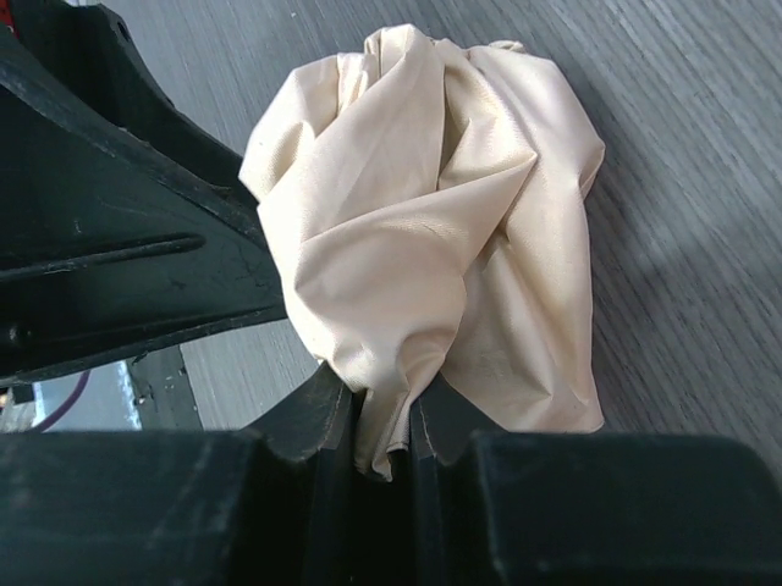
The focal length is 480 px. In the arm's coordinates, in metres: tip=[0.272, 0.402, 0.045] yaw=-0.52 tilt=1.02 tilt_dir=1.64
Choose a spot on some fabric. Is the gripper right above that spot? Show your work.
Fabric: at (419, 170)
Going straight down, the gripper lands at: (449, 336)
Error right in the picture ≈ 0.028 m, ignoring height (the point only appears left of the landing spot because of the viewpoint)
Error up in the picture ≈ 0.050 m
Picture right, in the arm's axes = (cos(yaw), sin(yaw)) = (cos(-0.52), sin(-0.52)) = (0.868, -0.497)
Picture up, in the arm's axes = (-sin(yaw), cos(yaw)) = (0.497, 0.868)
Move = error right × picture right + error up × picture up = 0.028 × (0.868, -0.497) + 0.050 × (0.497, 0.868) = (0.049, 0.029) m
Target = tip + move = (0.272, 0.402) + (0.049, 0.029) = (0.321, 0.431) m
Distance to move = √(0.049² + 0.029²) = 0.057 m
Lined up (within 0.02 m)? 0.057 ≥ 0.02, so no
